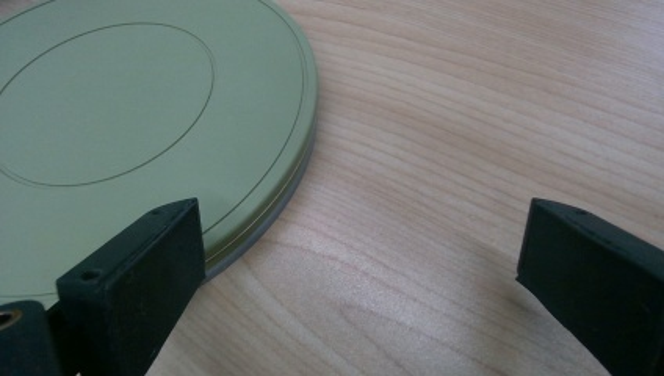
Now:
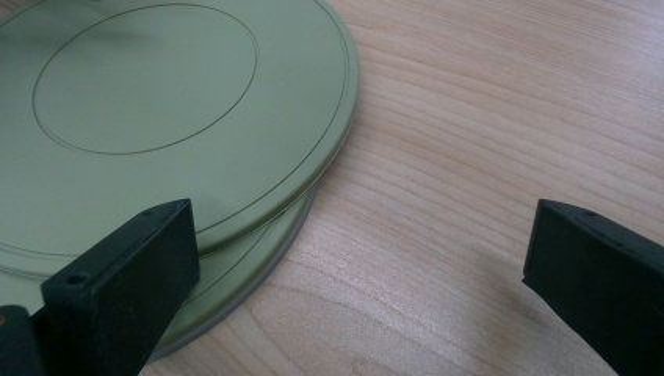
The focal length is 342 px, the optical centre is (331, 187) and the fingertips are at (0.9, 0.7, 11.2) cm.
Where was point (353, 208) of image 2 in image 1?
[343, 173]
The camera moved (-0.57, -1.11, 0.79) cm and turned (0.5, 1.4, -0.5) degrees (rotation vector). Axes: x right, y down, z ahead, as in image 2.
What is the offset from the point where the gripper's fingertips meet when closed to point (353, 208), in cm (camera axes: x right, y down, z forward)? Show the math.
Same point in image 1: (343, 173)
Lens distortion: small
With the camera's turn undone = (343, 173) rotated by (-0.5, -1.4, 0.5) degrees = (335, 176)
Shift in y = 176 - 208 = -32 px
Pixels from centre = 176 - 187 = -11 px
Depth = (focal length * move down - pixels from centre * move ahead) / shift = (342 * (-1.11) - (-11) * 0.79) / (-32) = (-379.62 - (-8.69)) / (-32) = -370.93 / (-32) = 11.6 cm
Right of the camera = (x - centre x) * depth / focal length = (353 - 331) * 11.6 / 342 = 0.7 cm
Down from the camera = (y - centre y) * depth / focal length = (208 - 187) * 11.6 / 342 = 0.7 cm
Offset = (right, down, depth) - fingertips = (0.7, 0.7, 11.6) - (0.9, 0.7, 11.2) = (-0.2, 0.0, 0.4) cm
If I closed now, would that point be between the fingertips? yes
